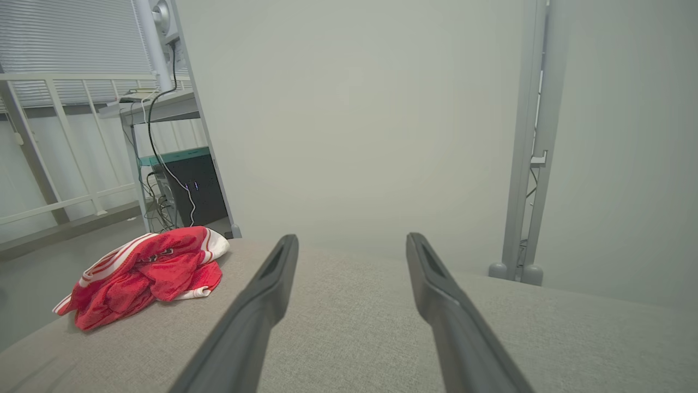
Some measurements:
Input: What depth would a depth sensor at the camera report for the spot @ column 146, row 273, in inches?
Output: About 14.9 in
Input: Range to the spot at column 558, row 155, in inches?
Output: About 19.9 in
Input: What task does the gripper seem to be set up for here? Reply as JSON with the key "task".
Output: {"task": "handling or folding a crumpled piece of cloth"}
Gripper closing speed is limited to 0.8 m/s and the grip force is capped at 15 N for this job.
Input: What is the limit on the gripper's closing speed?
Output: The gripper's closing speed is limited to 0.8 m/s.
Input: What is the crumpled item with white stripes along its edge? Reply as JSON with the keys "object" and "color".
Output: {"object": "cloth, possibly a towel or garment", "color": "red and white"}
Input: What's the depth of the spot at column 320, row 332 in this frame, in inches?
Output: About 11.7 in
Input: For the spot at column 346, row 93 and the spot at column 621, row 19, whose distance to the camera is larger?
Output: The spot at column 346, row 93
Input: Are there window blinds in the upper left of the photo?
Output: Yes, there are blinds.
